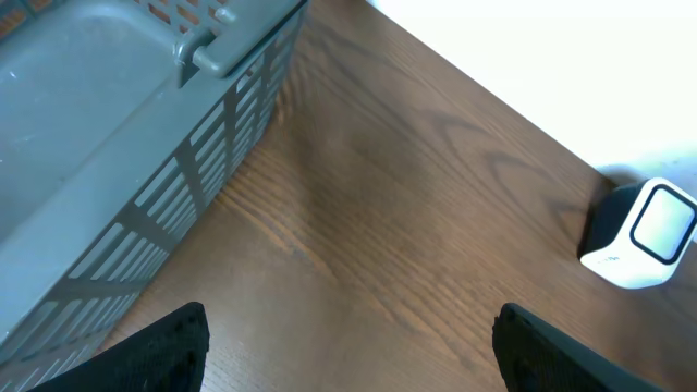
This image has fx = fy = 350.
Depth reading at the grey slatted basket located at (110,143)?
10.0 cm

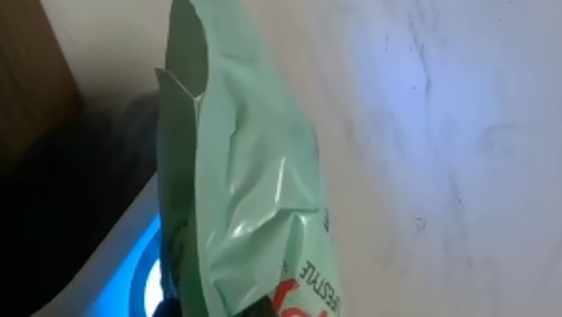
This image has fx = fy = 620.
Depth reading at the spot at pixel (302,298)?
9.5 cm

